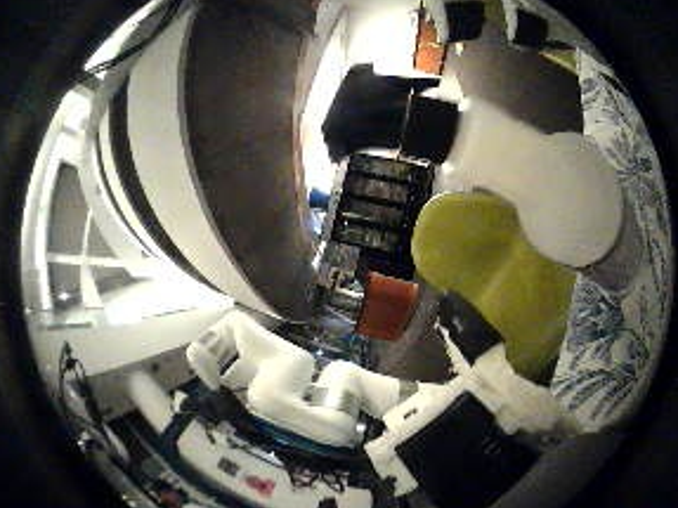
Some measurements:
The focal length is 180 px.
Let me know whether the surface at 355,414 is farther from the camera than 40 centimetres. No.
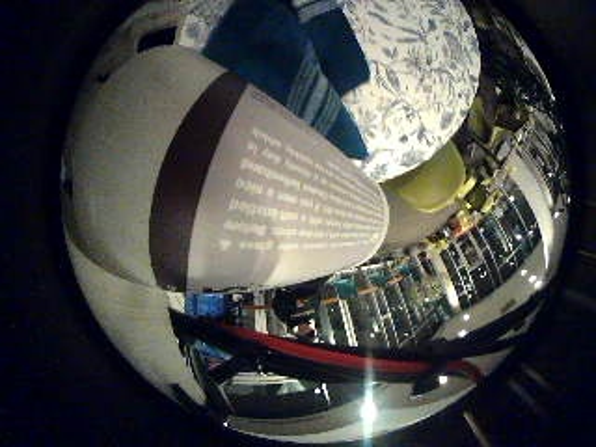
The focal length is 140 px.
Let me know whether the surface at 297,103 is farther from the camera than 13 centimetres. Yes.
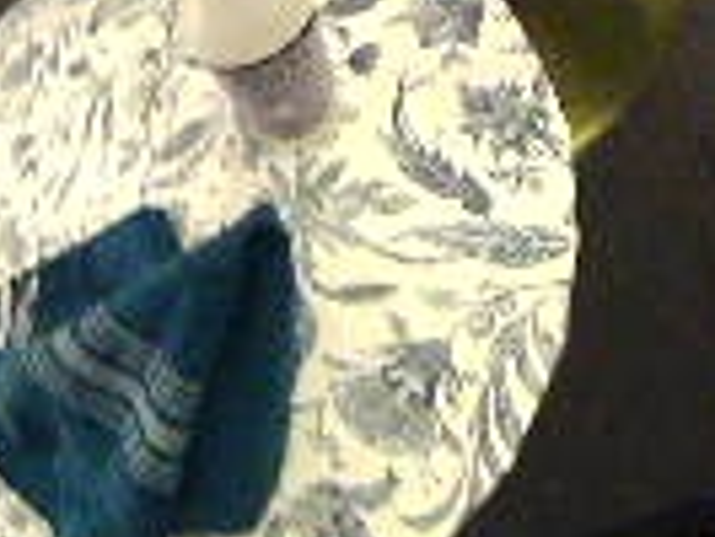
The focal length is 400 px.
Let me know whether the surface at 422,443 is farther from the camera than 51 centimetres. No.
